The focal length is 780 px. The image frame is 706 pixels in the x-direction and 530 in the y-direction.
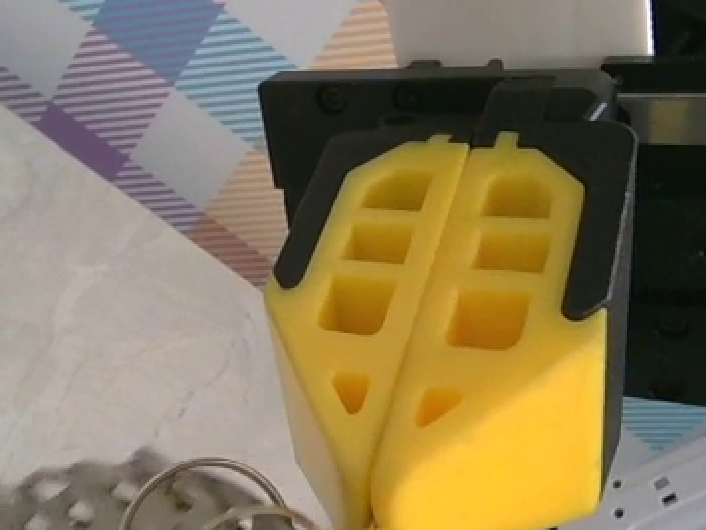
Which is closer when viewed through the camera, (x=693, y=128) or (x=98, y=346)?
(x=693, y=128)

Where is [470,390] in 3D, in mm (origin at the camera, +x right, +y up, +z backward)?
(15, -16, -97)

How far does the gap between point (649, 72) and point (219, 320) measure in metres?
0.533

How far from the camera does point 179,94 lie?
71.0 centimetres

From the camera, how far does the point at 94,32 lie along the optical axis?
69.5 centimetres

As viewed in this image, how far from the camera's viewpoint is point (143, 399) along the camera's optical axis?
21.06 inches

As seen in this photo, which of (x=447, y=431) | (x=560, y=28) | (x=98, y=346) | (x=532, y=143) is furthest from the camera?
(x=98, y=346)

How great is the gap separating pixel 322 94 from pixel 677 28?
4.07 inches

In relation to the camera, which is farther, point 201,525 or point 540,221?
point 201,525

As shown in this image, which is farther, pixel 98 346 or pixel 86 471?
pixel 98 346

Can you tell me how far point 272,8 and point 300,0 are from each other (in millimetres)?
25

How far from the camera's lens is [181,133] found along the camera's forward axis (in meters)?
0.728

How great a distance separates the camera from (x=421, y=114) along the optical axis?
0.484ft

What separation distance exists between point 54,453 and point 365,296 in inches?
16.12

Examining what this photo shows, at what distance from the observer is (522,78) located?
0.139 m

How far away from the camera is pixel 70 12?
69.0 cm

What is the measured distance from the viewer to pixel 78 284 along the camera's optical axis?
572mm

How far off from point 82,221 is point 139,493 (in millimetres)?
244

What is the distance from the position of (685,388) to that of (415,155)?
0.077 meters

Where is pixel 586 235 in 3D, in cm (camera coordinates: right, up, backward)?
(3.3, 0.4, -10.9)

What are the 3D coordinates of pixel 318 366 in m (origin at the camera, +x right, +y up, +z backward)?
(-0.005, -0.014, -0.105)

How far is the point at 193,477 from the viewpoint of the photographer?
51.3cm

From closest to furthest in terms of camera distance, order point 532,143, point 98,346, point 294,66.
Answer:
point 532,143 → point 98,346 → point 294,66
